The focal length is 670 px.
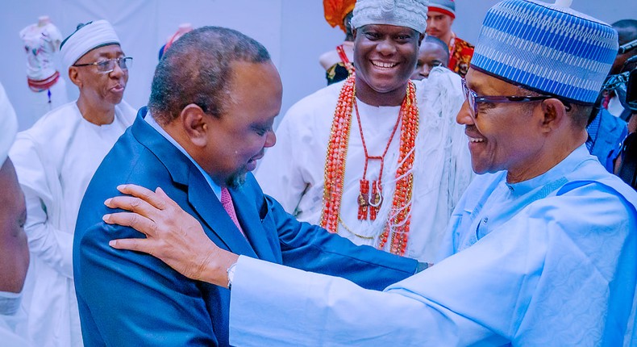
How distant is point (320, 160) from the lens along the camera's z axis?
131 inches

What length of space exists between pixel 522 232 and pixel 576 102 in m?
0.46

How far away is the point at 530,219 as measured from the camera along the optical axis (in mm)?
1801

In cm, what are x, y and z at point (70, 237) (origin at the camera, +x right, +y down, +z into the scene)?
(-144, 37, 386)

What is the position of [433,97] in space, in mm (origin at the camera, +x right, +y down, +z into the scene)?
(595, -394, 3445)

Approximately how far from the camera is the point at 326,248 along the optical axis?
2619 millimetres

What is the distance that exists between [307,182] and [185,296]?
1734 millimetres

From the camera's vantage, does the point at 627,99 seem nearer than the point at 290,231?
No

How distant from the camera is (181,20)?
7105 mm

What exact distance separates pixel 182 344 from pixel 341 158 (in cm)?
178

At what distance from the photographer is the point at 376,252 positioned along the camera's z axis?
2.64m

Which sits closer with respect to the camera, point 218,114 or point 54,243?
point 218,114

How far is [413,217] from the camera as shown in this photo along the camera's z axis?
10.8 feet

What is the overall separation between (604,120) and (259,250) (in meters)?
2.89

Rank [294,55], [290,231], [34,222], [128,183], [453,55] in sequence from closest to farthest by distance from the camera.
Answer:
[128,183] → [290,231] → [34,222] → [453,55] → [294,55]

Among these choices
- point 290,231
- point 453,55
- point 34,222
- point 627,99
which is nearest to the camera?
point 290,231

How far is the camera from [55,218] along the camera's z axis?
12.7 ft

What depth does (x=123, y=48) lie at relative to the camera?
7348 millimetres

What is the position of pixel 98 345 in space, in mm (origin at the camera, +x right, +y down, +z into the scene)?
(-616, 483, 1867)

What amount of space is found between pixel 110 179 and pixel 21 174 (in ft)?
6.98

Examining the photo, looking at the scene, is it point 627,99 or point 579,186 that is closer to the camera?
point 579,186

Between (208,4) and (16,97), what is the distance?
2812 millimetres

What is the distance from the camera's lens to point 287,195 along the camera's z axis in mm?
3422
